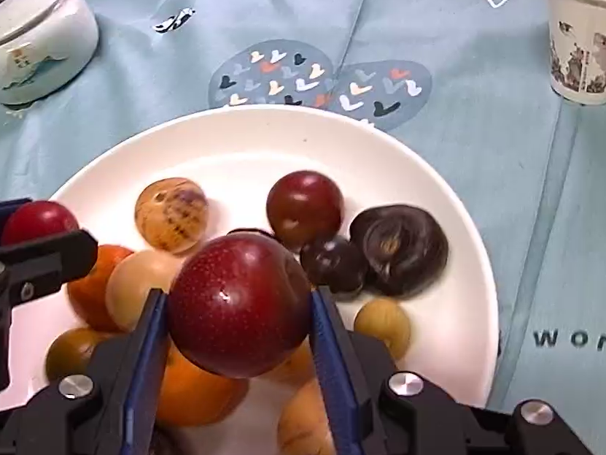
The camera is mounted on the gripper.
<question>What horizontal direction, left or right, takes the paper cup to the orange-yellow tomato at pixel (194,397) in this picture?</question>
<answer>left</answer>
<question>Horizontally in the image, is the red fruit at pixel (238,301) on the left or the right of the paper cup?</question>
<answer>left</answer>
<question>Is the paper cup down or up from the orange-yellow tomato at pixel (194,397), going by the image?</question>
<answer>up</answer>
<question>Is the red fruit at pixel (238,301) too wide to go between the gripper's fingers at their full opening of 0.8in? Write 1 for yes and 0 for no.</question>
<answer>1</answer>
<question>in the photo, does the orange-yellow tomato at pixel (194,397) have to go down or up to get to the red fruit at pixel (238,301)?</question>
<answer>up</answer>
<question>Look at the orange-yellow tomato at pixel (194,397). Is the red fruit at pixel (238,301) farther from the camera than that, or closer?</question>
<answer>closer</answer>
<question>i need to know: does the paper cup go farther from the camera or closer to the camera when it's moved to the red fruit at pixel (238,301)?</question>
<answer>closer</answer>
